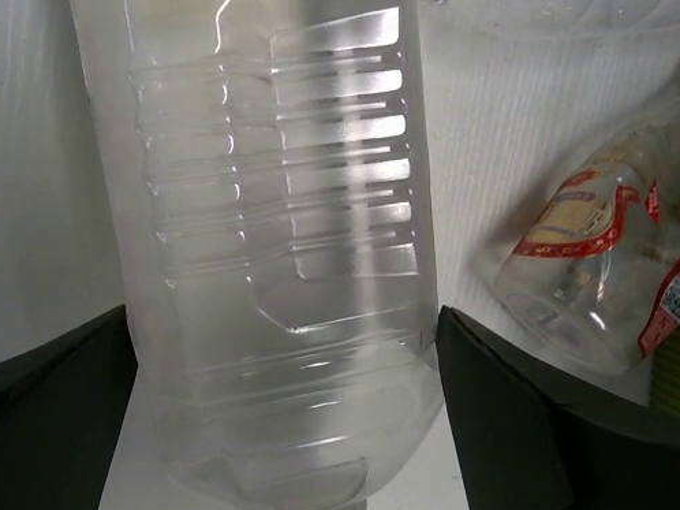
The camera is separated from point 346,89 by 13 centimetres.
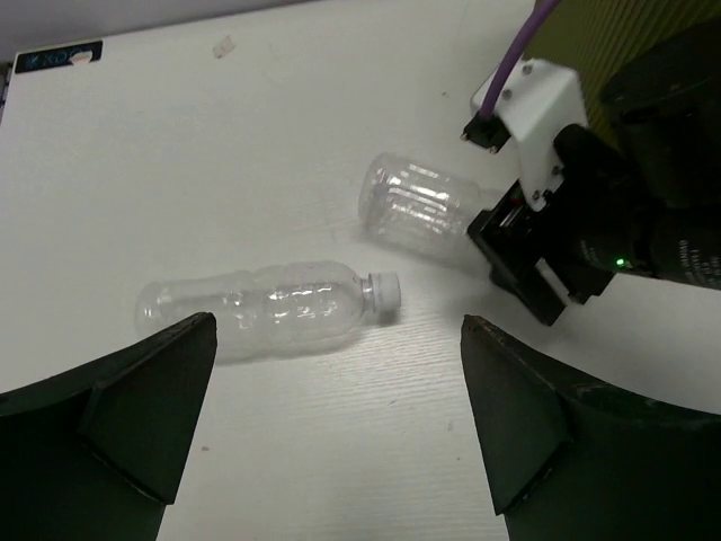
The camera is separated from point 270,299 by 40 centimetres.
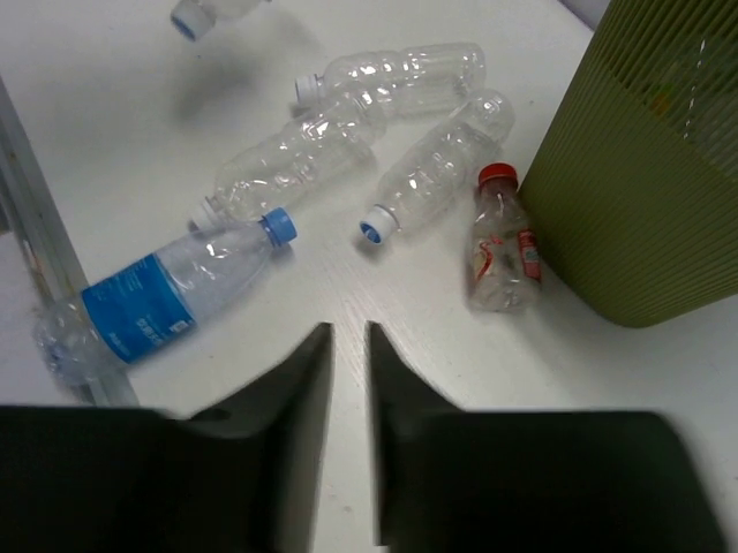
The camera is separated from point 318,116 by 48 centimetres.
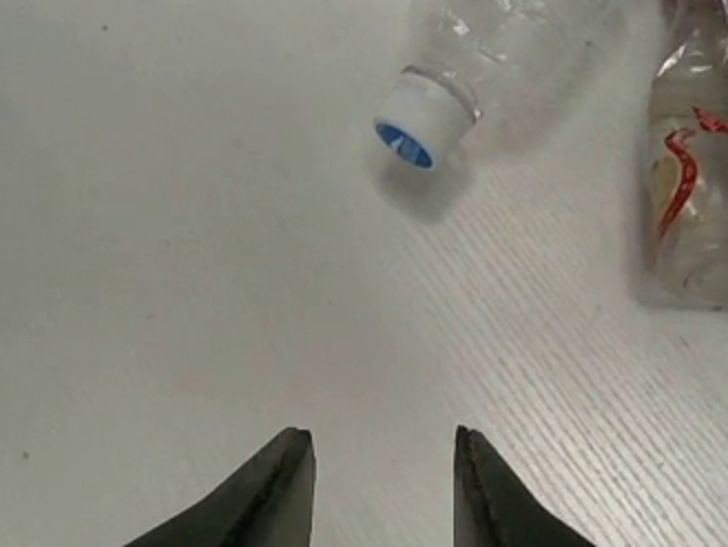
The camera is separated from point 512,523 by 10 centimetres.
